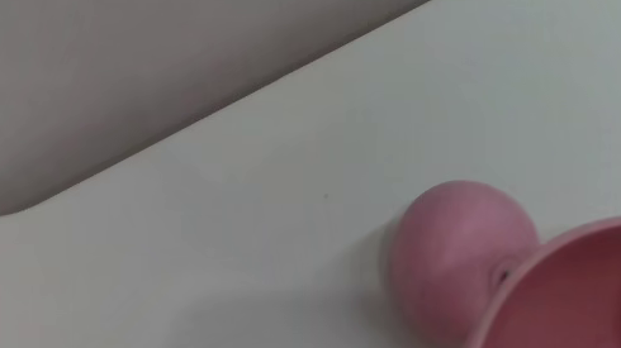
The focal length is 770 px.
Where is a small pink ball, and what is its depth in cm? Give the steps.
Pixel: (454, 262)
Edge pixels: (402, 316), (501, 192)
Apparent size = sqrt((501 - 402)**2 + (316 - 192)**2) = 159 px
Physical size ~ 6.5 cm
Depth = focal length * physical size / apparent size = 770 * 6.5 / 159 = 31.5 cm
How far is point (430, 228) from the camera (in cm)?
30.6
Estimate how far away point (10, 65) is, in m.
0.347
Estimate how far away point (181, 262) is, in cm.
36.2
